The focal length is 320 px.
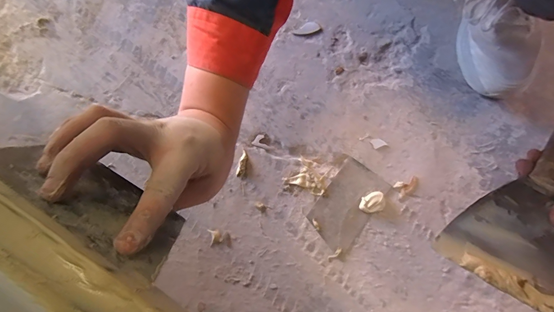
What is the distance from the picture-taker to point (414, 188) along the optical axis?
48.3cm

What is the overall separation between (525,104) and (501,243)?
13.59 inches

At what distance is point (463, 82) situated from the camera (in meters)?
0.52

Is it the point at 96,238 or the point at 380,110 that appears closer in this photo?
the point at 96,238

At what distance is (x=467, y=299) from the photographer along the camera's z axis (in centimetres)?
46.2

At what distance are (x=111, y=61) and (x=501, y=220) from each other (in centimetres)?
55.5

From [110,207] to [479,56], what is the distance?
1.742 ft

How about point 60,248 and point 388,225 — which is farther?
point 388,225

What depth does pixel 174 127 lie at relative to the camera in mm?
241

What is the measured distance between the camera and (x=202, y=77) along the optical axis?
28.9 centimetres

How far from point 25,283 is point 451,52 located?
0.60 m

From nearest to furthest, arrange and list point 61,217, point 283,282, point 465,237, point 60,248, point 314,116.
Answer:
point 60,248, point 61,217, point 465,237, point 283,282, point 314,116

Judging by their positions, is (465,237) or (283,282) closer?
(465,237)

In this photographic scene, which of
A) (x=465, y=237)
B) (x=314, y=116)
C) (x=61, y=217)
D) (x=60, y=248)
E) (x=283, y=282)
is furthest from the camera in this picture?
(x=314, y=116)

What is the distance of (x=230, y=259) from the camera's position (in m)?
0.46

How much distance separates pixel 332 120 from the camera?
500 millimetres

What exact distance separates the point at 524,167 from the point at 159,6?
548 mm

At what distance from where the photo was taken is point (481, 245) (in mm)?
280

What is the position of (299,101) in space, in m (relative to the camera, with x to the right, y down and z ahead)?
(0.034, -0.084, 0.504)

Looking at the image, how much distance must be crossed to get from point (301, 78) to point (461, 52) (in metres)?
0.25

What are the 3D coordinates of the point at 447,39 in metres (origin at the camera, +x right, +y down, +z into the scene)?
(0.274, -0.188, 0.535)

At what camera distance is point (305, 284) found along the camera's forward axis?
1.497 ft

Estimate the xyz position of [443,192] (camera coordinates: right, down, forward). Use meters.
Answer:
(0.244, 0.054, 0.488)
